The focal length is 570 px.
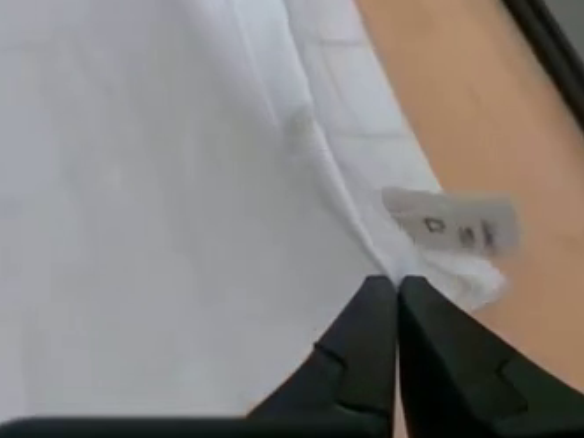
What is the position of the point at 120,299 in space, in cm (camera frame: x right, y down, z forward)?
(-11.8, 5.6, 41.4)

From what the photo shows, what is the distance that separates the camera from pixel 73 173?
1.438ft

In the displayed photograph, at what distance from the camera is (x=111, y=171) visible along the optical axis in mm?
437

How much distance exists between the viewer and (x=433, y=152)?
1.408 feet

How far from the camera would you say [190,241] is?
1.384 ft

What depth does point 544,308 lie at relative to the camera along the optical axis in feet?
1.310

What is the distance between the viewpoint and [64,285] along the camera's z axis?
1.373 feet

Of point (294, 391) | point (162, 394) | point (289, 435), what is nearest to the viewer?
point (289, 435)

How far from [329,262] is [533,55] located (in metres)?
0.239

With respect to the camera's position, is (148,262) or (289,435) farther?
(148,262)

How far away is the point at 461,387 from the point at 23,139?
44.8cm

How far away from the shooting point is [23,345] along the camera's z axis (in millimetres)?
410

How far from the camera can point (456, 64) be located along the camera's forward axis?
44.6 centimetres

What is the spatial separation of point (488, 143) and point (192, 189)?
0.748 ft

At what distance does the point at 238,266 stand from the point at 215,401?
3.64 inches

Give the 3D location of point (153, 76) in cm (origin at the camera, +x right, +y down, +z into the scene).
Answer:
(-10.7, -11.2, 45.5)

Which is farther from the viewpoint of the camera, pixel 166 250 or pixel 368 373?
pixel 166 250

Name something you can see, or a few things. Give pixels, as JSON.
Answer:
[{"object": "small tag", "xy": [451, 224]}]
